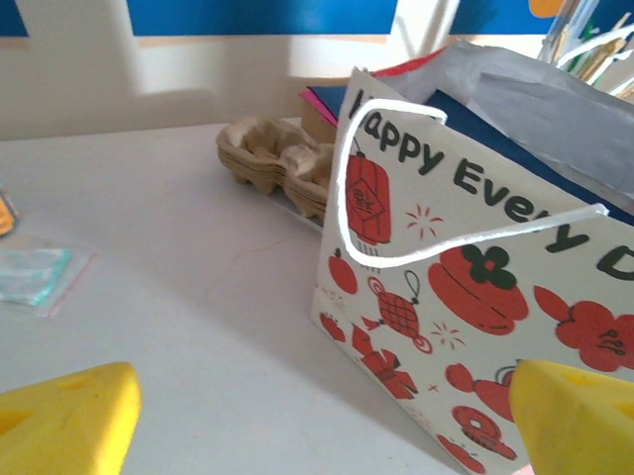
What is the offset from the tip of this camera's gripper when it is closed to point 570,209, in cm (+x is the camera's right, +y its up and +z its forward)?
(9.9, 4.6, 6.0)

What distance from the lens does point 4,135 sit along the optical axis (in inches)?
22.31

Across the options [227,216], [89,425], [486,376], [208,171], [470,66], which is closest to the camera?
[89,425]

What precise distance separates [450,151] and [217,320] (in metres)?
0.289

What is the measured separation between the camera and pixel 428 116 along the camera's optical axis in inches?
7.21

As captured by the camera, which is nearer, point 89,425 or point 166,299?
point 89,425

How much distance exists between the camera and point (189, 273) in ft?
1.388

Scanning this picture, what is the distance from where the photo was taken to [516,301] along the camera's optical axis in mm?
198

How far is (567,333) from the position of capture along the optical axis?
18.6 centimetres

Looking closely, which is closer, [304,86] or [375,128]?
[375,128]

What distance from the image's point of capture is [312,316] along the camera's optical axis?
395 mm

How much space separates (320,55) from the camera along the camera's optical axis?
2.165 ft

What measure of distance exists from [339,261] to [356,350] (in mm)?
98

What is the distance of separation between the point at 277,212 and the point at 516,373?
433mm

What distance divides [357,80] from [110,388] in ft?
0.628

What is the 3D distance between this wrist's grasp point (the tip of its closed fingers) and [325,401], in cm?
27.3

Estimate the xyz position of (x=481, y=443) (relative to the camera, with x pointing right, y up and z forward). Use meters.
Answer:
(0.120, -0.150, 0.280)

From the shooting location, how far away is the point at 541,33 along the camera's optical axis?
2.596 ft

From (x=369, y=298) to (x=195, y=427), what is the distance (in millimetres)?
178

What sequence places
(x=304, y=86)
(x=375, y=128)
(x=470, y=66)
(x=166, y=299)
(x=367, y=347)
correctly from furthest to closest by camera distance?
(x=304, y=86) > (x=166, y=299) > (x=367, y=347) > (x=470, y=66) > (x=375, y=128)

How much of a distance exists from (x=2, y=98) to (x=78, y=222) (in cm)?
24.6

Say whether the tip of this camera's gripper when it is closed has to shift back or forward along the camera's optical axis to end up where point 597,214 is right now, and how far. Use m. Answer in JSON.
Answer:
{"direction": "forward", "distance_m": 0.053}

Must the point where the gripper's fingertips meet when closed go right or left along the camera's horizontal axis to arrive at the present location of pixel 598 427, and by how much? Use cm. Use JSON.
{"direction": "right", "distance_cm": 4.6}

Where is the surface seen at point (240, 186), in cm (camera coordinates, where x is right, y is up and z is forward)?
(-10.6, 7.0, 53.7)

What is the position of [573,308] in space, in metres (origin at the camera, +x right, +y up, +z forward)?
(0.118, -0.033, 0.178)

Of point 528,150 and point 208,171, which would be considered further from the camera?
point 208,171

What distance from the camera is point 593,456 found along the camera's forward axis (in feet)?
0.221
